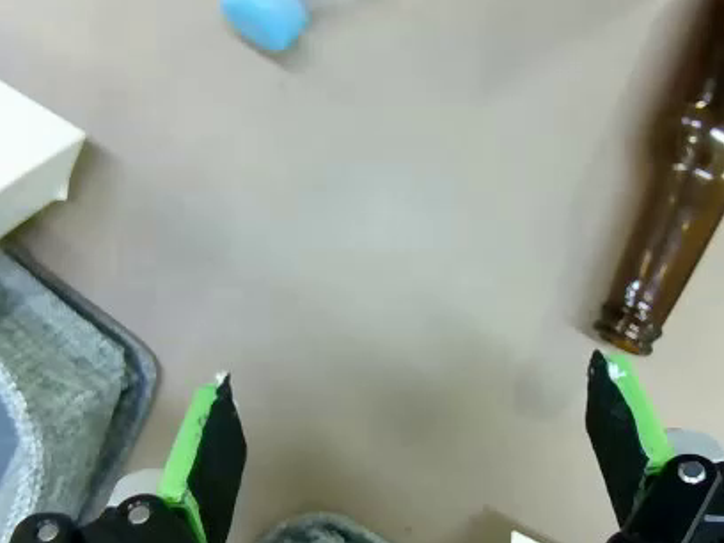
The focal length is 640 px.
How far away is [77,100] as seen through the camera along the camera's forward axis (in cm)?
24.2

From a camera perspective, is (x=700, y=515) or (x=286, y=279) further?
(x=286, y=279)

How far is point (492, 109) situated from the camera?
0.833 ft

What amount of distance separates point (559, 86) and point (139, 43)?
17.8 cm

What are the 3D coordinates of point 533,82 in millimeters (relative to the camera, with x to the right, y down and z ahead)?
(72, -79, 256)

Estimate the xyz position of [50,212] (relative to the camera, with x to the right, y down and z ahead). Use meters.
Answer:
(-0.127, -0.023, 0.241)

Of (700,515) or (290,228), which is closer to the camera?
(700,515)

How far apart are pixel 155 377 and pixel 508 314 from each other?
14.0 cm

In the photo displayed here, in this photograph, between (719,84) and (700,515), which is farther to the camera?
(719,84)

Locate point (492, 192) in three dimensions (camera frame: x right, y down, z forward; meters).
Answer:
(0.052, -0.031, 0.251)

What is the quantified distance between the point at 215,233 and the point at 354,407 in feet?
0.278

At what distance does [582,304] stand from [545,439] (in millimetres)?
57

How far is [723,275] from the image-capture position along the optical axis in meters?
0.258

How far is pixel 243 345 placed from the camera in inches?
9.48

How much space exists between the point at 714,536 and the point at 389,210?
7.11 inches

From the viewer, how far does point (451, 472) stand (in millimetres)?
245

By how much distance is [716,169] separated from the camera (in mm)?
240

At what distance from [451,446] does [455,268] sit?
7.0cm

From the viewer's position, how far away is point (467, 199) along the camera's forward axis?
0.250m

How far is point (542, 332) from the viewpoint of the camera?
0.817 feet

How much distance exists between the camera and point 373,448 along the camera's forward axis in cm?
24.2
